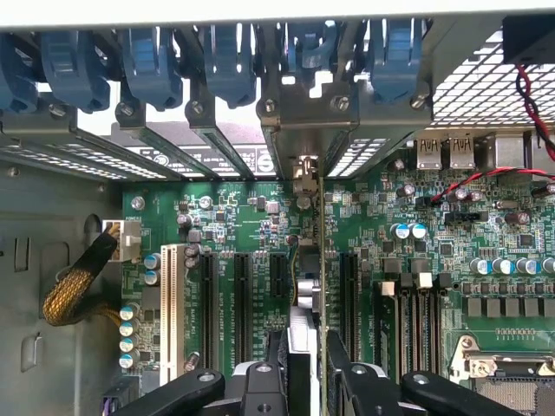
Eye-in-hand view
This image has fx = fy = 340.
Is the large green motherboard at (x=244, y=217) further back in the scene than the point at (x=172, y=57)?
yes

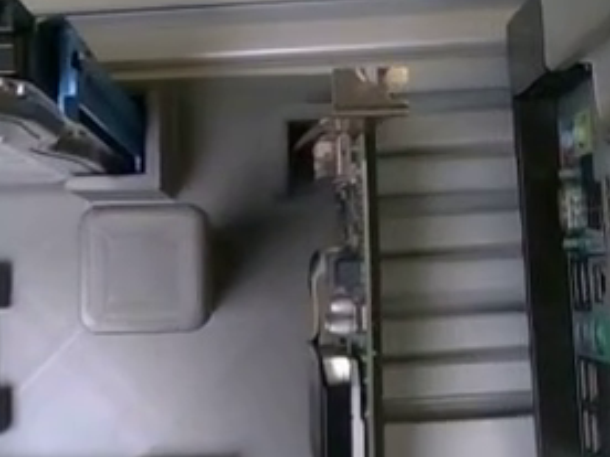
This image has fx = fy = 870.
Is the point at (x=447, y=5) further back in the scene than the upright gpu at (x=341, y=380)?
yes

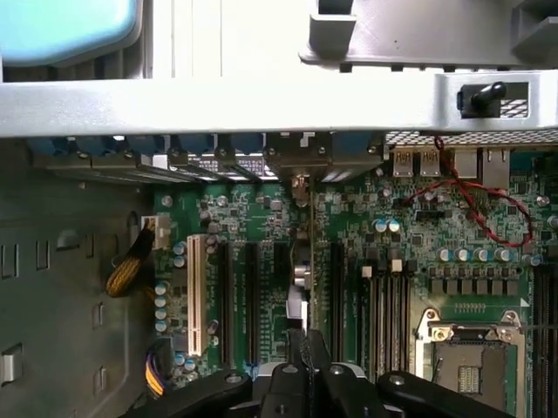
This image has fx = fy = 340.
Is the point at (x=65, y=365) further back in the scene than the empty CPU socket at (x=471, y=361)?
no

